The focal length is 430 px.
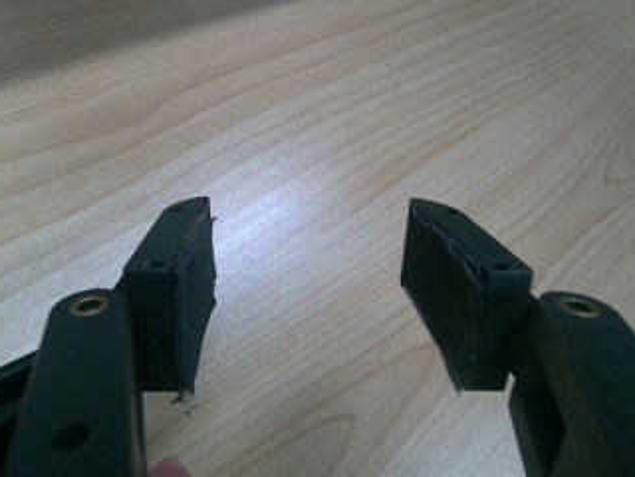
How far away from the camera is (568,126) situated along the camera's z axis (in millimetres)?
235

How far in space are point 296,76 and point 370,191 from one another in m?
0.060

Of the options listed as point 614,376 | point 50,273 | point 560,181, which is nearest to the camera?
point 614,376

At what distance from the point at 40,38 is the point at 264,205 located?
0.104 meters

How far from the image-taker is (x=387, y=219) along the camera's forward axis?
0.553ft

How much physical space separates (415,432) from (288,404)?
0.042 m

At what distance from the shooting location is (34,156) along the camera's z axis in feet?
0.432

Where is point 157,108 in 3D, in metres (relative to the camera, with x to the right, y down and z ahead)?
(-0.059, -0.048, 0.155)

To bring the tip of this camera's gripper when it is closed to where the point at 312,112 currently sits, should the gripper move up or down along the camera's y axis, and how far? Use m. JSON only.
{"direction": "up", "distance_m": 0.048}

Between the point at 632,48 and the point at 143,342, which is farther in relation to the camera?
the point at 632,48

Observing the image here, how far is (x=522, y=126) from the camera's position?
0.221 metres

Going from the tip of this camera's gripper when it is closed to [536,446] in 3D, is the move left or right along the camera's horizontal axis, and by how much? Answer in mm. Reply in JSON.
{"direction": "right", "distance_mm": 39}

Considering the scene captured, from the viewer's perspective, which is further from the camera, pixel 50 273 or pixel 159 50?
pixel 159 50

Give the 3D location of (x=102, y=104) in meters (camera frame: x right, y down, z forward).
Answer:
(-0.077, -0.048, 0.148)

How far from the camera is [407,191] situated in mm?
178

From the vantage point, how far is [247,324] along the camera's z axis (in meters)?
0.133

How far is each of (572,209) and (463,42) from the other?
103 mm

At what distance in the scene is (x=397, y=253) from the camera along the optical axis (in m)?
0.164

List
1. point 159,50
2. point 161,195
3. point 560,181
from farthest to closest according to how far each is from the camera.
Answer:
1. point 560,181
2. point 159,50
3. point 161,195

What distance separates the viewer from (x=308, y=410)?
0.129m

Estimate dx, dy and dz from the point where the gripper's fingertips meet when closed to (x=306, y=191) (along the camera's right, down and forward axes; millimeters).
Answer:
(0, -13, 54)

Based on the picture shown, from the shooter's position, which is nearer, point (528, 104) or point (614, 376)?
point (614, 376)

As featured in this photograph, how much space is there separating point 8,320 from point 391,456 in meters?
0.117

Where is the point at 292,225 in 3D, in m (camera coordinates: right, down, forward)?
(-0.009, -0.005, 0.153)

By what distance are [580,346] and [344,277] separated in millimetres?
92

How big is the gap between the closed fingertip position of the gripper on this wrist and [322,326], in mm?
48

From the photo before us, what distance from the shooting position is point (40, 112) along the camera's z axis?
0.455 ft
